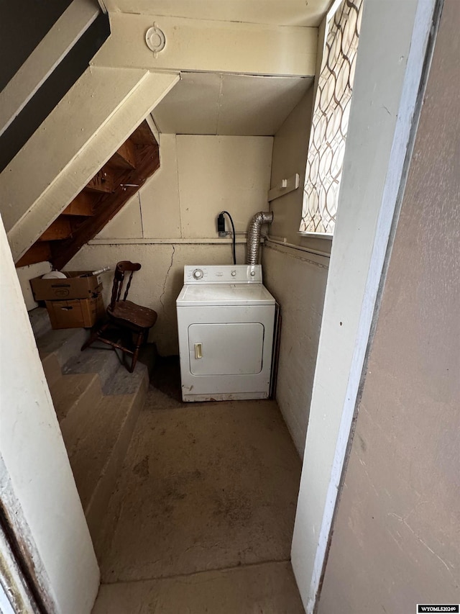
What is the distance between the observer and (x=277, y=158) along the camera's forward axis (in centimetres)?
203

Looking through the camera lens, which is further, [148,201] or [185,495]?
[148,201]

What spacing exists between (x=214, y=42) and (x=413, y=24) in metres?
1.21

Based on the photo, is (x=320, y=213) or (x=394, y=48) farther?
(x=320, y=213)

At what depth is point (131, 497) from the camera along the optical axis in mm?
1286

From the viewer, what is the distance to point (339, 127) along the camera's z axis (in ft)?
3.47

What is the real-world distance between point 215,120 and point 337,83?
3.51ft

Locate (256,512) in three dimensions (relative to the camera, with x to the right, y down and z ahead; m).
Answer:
(0.14, 1.03, 1.22)

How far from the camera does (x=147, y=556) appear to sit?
1.05 metres

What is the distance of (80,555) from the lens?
0.80 meters

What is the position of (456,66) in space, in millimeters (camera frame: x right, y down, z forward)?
(314, -333, 338)

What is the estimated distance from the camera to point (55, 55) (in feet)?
3.40

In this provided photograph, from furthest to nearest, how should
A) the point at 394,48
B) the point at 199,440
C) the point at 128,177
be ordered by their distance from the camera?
the point at 128,177
the point at 199,440
the point at 394,48

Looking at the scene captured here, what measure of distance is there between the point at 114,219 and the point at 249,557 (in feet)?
8.41

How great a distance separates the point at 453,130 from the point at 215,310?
4.91ft

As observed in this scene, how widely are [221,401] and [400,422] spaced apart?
1.69 meters

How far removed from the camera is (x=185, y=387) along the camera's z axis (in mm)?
1943

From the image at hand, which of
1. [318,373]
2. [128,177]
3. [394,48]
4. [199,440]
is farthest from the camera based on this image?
[128,177]

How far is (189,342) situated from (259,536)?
114cm

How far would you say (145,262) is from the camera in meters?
2.44

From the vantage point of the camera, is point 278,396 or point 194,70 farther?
point 278,396

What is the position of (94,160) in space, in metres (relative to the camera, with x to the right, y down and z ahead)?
(-0.75, -0.81, 1.36)

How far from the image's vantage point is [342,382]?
0.60m
